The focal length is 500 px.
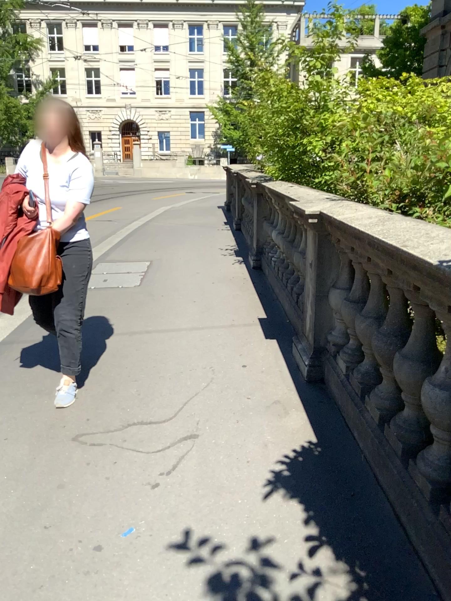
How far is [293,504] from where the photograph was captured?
1.99 metres

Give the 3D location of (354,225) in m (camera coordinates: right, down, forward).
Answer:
(0.56, -0.32, 2.16)

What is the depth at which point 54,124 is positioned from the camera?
2715 mm

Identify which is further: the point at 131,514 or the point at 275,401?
the point at 275,401

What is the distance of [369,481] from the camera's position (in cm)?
212

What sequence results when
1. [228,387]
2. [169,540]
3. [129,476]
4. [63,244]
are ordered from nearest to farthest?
1. [169,540]
2. [129,476]
3. [63,244]
4. [228,387]

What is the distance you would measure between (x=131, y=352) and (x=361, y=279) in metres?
1.78

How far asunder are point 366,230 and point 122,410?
1638 mm

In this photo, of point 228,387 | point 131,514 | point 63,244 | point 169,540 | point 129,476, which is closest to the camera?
point 169,540

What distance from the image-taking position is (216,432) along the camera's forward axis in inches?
99.9

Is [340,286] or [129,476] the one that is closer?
[129,476]

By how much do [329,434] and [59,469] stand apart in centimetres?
129

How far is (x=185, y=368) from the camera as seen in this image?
329 centimetres

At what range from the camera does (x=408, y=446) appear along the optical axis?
1930mm

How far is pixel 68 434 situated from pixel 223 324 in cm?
184

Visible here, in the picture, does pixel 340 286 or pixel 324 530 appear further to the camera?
pixel 340 286

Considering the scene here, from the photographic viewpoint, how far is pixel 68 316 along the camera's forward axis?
2.85 metres

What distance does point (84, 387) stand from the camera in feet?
10.1

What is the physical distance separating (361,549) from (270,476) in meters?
0.51

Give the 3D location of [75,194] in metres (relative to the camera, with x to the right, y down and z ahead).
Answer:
(-0.85, -0.58, 2.79)

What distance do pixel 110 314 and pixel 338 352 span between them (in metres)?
2.32

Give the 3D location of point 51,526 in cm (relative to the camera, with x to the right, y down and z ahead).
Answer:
(-67, 88, 192)

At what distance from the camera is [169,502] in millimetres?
2033
